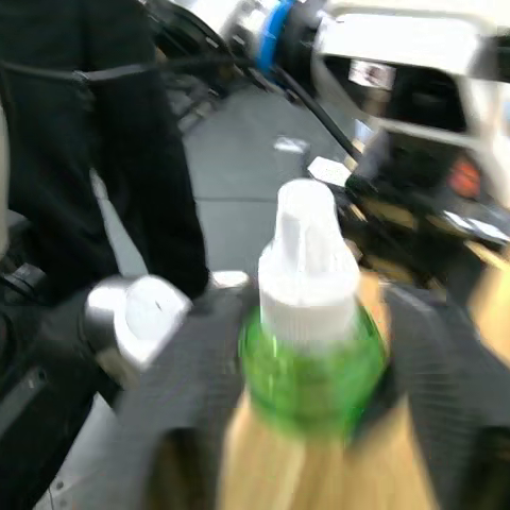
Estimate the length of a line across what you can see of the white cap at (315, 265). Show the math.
Real size ≈ 1.9 cm
Edge pixels: (259, 265), (356, 265)
Apparent size = 356 - 259 = 97 px
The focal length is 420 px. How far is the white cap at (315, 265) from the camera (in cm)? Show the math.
Distance = focal length * real size / apparent size = 420 * 1.9 / 97 = 8.2 cm
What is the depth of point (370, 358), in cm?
9.8
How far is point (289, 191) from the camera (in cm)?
8.2
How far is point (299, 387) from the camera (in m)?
0.094
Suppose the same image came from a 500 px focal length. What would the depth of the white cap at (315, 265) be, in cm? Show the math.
Distance = focal length * real size / apparent size = 500 * 1.9 / 97 = 9.8 cm
